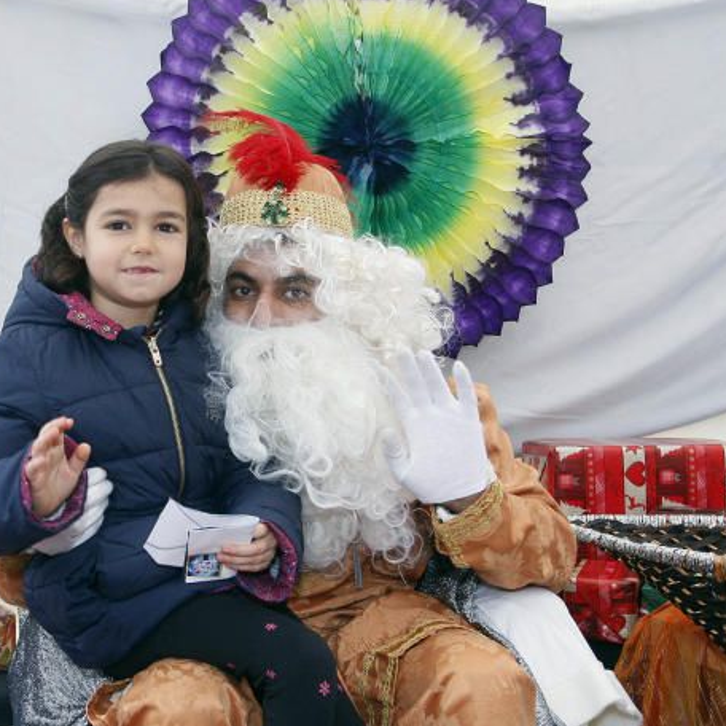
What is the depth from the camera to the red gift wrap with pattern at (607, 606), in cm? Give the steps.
Edges: (604, 556), (604, 643)
Actual span across the view ~ 20.5 cm
Apparent span = 643 - 556 = 87 px
Focal length ~ 1060 px
Depth = focal length * actual span / apparent span = 1060 * 20.5 / 87 = 249.8 cm
